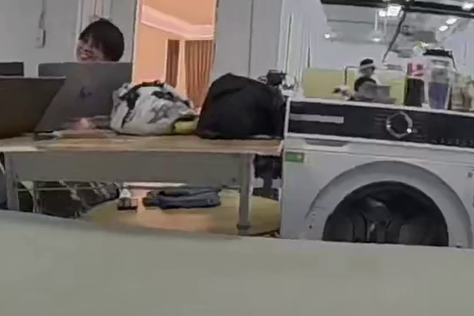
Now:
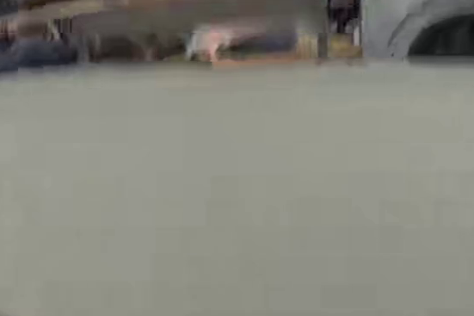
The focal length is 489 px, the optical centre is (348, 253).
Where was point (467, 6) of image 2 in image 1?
[386, 174]
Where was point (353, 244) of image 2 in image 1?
out of view
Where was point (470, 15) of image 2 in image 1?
[389, 183]
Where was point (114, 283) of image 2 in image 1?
out of view
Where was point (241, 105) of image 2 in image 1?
[153, 288]
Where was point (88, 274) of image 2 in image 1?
out of view
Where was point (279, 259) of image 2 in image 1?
out of view
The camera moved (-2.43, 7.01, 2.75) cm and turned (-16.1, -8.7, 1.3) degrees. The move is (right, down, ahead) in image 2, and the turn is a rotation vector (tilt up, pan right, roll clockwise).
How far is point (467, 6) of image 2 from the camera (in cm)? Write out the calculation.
In image 1: (386, 174)
Lens distortion: too large to triangulate
Estimated depth ≈ 109.9 cm
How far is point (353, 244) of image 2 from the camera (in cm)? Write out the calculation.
In image 1: out of view, so can't triangulate
Estimated depth ≈ 33.4 cm
